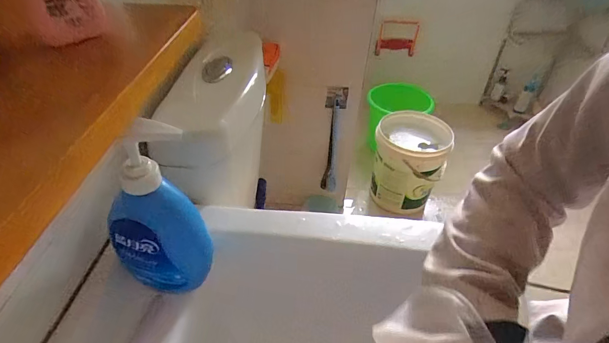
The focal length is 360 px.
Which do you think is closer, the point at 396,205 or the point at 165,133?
the point at 165,133

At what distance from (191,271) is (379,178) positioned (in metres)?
1.289

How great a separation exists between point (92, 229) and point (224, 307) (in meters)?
0.199

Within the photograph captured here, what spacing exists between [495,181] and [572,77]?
2.611 m

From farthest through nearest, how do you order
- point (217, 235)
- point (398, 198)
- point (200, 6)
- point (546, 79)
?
point (546, 79) > point (398, 198) > point (200, 6) > point (217, 235)

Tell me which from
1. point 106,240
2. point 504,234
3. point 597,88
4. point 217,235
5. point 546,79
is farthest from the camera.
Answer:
point 546,79

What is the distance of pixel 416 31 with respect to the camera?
86.87 inches

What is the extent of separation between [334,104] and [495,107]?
4.971 ft

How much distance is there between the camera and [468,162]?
178.4cm

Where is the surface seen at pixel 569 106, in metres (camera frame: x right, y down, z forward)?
(0.201, -0.050, 0.273)

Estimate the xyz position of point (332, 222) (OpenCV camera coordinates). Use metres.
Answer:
(0.038, 0.070, 0.489)

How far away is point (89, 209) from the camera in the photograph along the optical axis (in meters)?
0.354

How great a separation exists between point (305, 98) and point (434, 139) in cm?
66.8

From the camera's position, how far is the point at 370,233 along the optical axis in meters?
0.478

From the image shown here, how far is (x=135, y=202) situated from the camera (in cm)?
33.9

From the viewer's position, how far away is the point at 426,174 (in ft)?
4.911

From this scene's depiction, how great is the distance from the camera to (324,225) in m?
0.483

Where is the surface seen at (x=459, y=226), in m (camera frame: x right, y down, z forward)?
(0.138, 0.049, 0.318)

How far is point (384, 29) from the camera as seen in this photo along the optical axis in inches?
81.60

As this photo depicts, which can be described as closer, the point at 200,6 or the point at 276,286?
the point at 276,286

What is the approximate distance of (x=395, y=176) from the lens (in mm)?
1532

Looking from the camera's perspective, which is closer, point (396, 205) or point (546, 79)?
point (396, 205)

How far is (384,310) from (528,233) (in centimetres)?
24.1
